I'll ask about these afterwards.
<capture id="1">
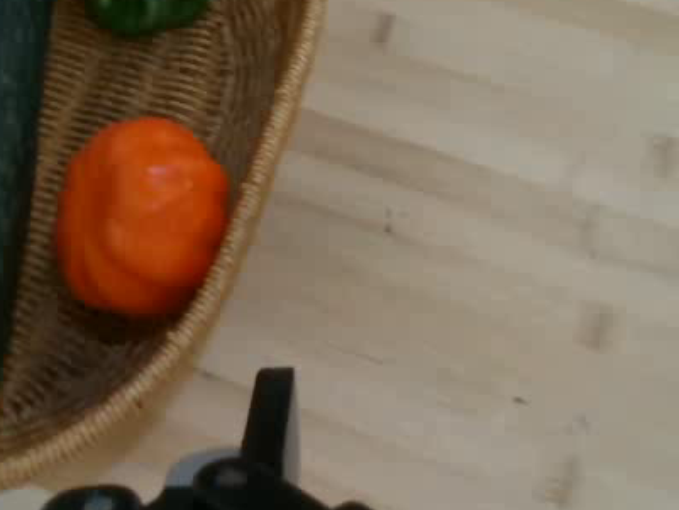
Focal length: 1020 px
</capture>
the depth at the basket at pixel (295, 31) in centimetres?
45.6 cm or so.

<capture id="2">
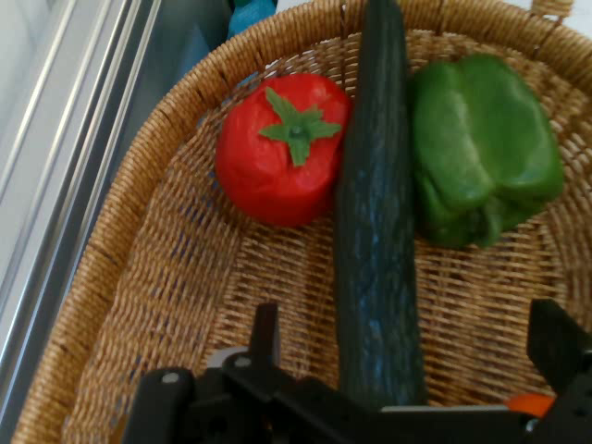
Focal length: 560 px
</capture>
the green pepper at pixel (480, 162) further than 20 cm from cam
yep

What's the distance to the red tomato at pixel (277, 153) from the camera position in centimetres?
The depth is 25.3 cm.

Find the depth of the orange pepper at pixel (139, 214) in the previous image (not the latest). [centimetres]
Approximately 40.2 cm.

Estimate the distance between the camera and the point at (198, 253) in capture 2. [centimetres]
Around 30.2 cm.

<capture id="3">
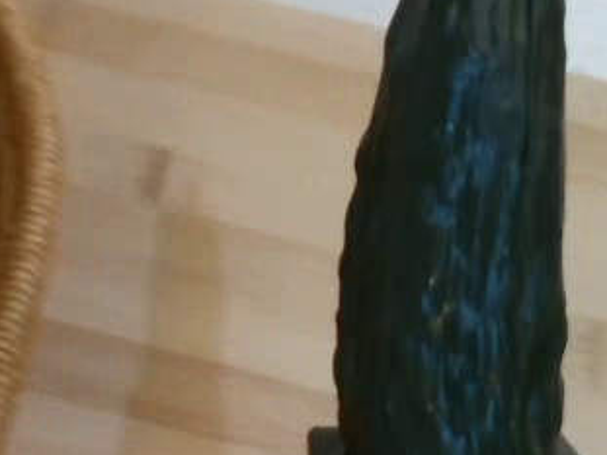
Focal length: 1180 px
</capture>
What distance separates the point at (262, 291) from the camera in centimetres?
The depth is 38.3 cm.

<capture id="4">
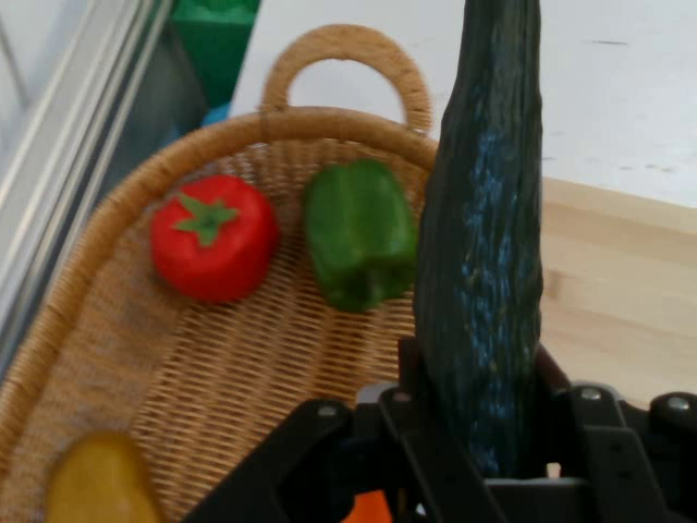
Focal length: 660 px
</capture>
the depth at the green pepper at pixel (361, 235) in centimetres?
Its depth is about 36.9 cm.

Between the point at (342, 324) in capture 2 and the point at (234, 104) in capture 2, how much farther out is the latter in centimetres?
About 6.8 cm further away.

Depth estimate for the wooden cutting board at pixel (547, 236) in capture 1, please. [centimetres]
Around 48.8 cm.

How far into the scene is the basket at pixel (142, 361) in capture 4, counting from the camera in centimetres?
Estimated at 41.4 cm.

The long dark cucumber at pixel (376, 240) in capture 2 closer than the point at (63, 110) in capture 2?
yep

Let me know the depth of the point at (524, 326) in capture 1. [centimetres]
Depth: 47.2 cm.

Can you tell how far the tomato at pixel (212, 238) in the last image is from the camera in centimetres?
Approximately 37.7 cm.

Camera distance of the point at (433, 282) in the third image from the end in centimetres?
Somewhere near 29.4 cm.

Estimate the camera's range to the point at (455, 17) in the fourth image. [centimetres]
About 56.1 cm from the camera.

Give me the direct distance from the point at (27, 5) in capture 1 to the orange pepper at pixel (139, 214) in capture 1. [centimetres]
My estimate is 11.3 cm.

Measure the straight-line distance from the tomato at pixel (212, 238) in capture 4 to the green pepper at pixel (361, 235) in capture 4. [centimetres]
About 8.5 cm.

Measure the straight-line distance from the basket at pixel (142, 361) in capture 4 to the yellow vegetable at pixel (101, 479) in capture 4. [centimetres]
It comes to 9.2 cm.

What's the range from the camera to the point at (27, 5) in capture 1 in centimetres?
Estimated at 43.9 cm.

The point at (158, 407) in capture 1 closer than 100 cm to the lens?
yep

